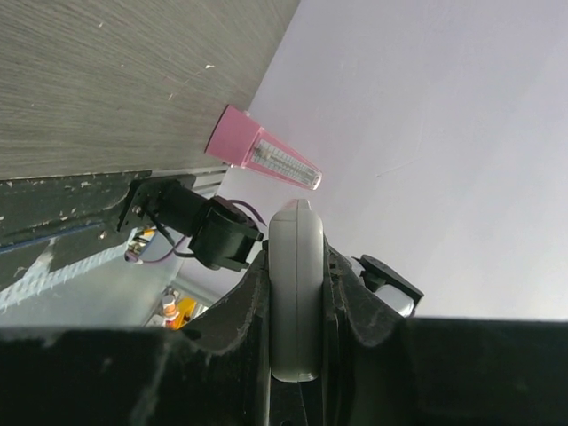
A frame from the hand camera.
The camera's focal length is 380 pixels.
Question: As seen in the photo, which lies farther from the camera: the spot at column 155, row 268 or the remote at column 295, row 293?
Answer: the spot at column 155, row 268

Question: As seen in the photo, which lies farther from the camera: the spot at column 463, row 26 or the spot at column 220, row 259?
Answer: the spot at column 463, row 26

Question: As seen in the photo, which lies farther from the camera: the spot at column 335, row 272 or the spot at column 21, row 350?
Answer: the spot at column 335, row 272

Question: As seen in the photo, which lies farther from the camera: the spot at column 417, row 250 or the spot at column 11, row 27?
Answer: the spot at column 417, row 250

Question: Can you measure the spot at column 11, row 27 to the remote at column 295, row 293? No need to be exact. Spell it out.
Answer: nine inches

Question: What's the distance between the spot at column 21, row 350 and the spot at column 463, row 26? No need to be exact. Spell it out.
Answer: thirty-six inches

